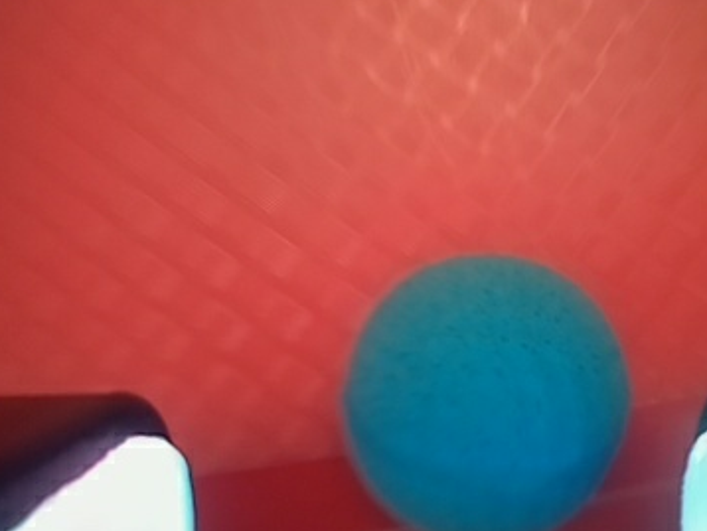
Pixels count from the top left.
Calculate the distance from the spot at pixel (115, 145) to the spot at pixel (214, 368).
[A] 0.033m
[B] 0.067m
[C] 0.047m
C
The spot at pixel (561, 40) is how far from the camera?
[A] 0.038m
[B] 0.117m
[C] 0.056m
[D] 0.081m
B
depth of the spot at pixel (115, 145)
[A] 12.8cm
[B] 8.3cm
A
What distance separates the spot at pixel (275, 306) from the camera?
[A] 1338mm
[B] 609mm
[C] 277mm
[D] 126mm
D
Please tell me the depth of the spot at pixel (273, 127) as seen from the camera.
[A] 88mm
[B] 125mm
B
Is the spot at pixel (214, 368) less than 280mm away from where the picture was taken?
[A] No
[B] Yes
B
